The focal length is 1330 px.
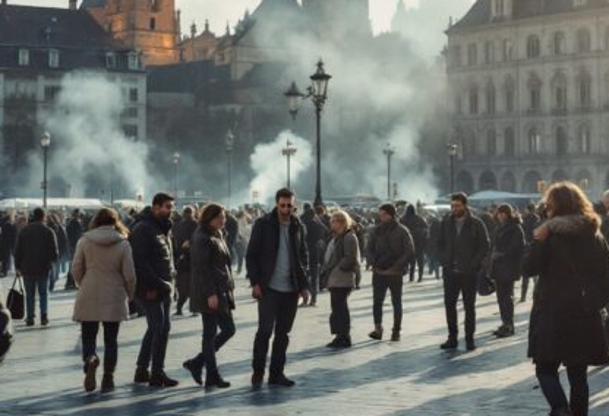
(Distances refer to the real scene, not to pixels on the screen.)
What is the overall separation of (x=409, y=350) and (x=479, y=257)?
1612mm

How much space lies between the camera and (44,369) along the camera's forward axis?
14.6 metres

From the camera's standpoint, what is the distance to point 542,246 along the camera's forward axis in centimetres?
984

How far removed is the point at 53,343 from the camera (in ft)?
58.3

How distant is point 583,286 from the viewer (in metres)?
9.78

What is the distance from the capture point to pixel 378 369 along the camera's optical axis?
47.9 ft

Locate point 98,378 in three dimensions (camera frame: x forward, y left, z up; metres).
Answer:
(13.93, 2.15, -1.78)

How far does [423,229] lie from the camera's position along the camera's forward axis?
101 feet

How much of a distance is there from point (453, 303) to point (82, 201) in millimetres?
53553

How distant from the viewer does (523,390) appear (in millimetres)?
12797

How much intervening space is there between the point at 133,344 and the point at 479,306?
8.93 metres

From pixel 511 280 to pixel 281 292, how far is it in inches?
253

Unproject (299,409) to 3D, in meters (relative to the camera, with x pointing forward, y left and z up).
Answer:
(11.56, 0.04, -1.74)

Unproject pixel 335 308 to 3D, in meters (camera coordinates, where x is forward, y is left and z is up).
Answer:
(17.50, -0.41, -1.31)

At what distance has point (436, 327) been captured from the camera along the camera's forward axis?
2035 centimetres

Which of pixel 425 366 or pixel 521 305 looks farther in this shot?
pixel 521 305

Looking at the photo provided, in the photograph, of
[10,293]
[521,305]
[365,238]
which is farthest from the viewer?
[365,238]

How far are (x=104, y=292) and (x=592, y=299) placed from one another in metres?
5.12

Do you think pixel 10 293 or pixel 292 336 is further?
pixel 292 336

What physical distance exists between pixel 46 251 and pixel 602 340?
12528mm

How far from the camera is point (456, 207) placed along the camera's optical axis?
17.6m

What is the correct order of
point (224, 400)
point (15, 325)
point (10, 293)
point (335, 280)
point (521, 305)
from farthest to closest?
point (521, 305) → point (15, 325) → point (335, 280) → point (224, 400) → point (10, 293)
